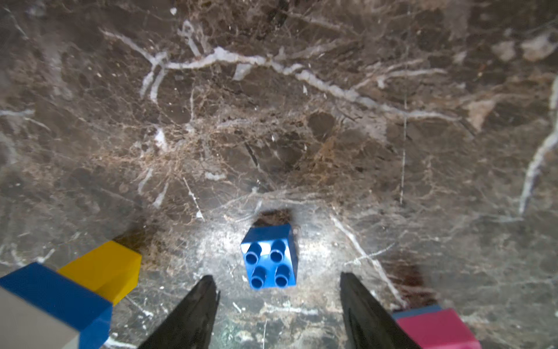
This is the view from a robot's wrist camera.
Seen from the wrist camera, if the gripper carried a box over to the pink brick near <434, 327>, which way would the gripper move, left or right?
right
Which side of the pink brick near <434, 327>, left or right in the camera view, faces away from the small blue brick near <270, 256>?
right
